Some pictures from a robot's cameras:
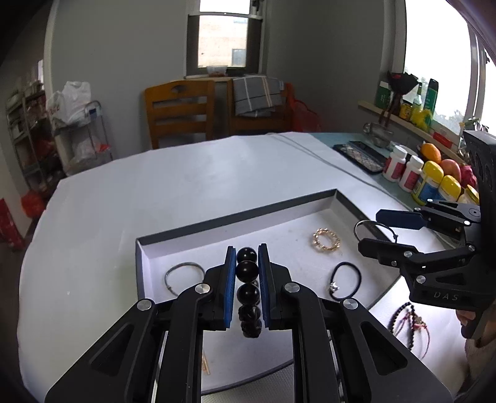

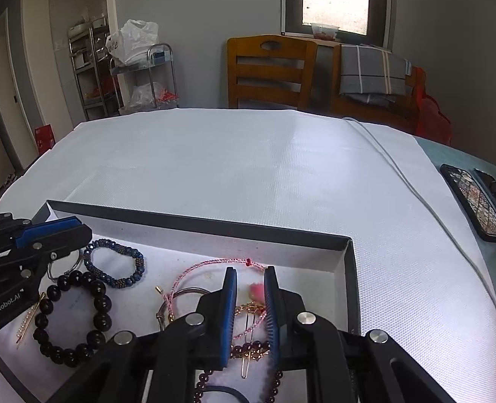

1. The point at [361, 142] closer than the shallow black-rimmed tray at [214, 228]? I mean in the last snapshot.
no
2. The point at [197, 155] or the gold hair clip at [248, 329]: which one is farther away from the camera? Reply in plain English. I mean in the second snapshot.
Of the point at [197, 155] and the gold hair clip at [248, 329], the one sitting further away is the point at [197, 155].
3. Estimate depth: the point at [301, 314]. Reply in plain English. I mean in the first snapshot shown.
As far as I can tell, the point at [301, 314] is 2.3 inches from the camera.
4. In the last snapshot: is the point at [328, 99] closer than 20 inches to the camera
no
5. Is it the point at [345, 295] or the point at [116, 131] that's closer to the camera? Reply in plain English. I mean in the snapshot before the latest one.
Of the point at [116, 131] and the point at [345, 295], the one nearer the lens is the point at [345, 295].
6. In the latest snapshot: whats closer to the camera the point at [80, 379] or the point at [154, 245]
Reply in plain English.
When the point at [80, 379] and the point at [154, 245] are compared by distance to the camera, the closer is the point at [80, 379].
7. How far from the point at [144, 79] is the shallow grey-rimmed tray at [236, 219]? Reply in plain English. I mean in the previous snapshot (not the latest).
Measured in 3D, the distance from the shallow grey-rimmed tray at [236, 219] to the point at [144, 79] is 43.6 inches.
